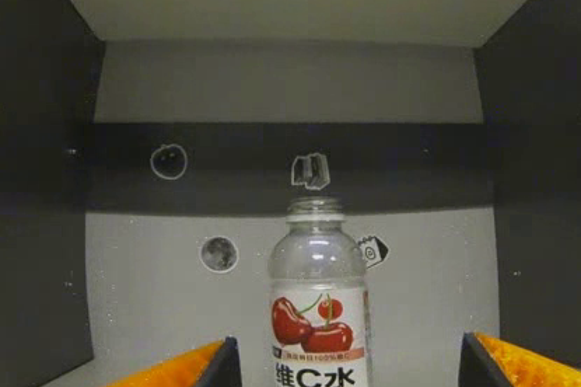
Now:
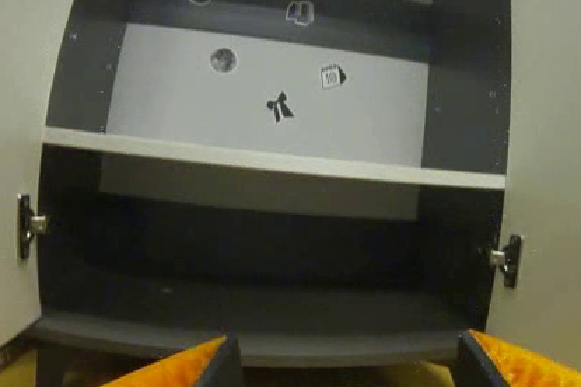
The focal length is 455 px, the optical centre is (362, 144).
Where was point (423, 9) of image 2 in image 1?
[472, 131]
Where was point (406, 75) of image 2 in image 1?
[465, 230]
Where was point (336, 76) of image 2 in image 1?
[374, 251]
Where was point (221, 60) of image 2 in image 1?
[216, 254]
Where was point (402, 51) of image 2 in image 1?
[454, 197]
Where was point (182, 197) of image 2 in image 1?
out of view
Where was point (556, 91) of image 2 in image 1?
out of view
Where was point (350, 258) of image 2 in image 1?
out of view
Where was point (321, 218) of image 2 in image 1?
out of view
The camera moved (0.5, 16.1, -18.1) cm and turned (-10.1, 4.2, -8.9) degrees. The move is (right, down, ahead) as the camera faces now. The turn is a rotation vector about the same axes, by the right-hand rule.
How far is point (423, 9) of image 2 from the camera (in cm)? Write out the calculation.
Match in image 1: (472, 131)
Lens distortion: too large to triangulate
Depth ≈ 72.2 cm
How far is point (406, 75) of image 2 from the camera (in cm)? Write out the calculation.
Match in image 1: (465, 230)
Lens distortion: too large to triangulate
Depth ≈ 71.5 cm
